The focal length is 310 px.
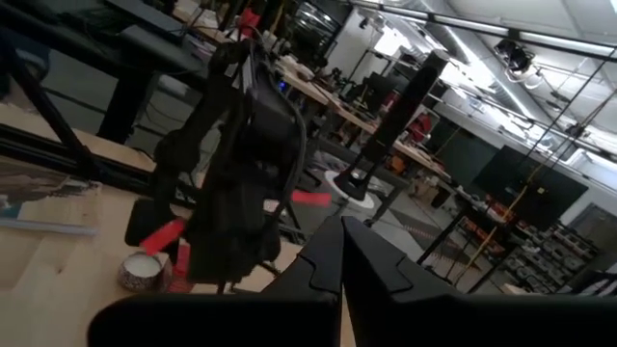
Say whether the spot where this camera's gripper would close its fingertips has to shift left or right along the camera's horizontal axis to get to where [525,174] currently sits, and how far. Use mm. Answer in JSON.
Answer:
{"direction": "right", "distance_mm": 1598}

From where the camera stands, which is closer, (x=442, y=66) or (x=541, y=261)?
(x=442, y=66)

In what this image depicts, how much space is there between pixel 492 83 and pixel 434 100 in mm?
912

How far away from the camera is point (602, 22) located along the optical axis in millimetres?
3003

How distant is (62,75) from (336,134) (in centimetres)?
240.6

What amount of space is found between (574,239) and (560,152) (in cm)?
126.8

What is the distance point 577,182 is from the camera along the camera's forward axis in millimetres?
2145

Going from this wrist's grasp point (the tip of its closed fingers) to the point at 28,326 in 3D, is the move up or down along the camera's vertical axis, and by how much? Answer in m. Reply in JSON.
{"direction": "down", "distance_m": 0.170}

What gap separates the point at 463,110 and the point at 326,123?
345.2 cm

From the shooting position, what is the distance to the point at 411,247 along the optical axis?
352.4 cm

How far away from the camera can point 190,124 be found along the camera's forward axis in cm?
61.0

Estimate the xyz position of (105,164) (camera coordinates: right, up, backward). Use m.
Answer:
(-0.463, 0.024, -0.697)

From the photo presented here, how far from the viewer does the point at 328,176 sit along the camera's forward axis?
207.1 centimetres

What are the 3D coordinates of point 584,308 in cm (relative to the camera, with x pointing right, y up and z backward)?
(3.1, -1.5, -3.5)

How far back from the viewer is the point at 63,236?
511mm

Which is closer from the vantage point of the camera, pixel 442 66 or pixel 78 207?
pixel 78 207

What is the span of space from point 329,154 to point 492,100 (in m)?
3.61

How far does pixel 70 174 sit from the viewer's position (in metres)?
0.63

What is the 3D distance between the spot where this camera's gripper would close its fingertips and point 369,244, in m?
0.03

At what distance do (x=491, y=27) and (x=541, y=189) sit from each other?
8.196 ft

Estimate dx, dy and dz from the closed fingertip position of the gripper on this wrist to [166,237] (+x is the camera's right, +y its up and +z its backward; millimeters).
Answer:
(-181, -55, -257)

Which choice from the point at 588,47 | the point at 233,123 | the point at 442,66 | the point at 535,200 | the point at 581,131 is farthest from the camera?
the point at 581,131

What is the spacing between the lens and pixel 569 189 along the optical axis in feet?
7.09

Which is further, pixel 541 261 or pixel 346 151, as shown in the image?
pixel 541 261

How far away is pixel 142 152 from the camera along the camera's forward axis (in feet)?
2.77

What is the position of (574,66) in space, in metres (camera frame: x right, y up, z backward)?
(3.218, 1.325, -3.802)

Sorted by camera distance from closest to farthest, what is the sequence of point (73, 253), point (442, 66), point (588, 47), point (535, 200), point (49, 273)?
point (49, 273)
point (73, 253)
point (442, 66)
point (535, 200)
point (588, 47)
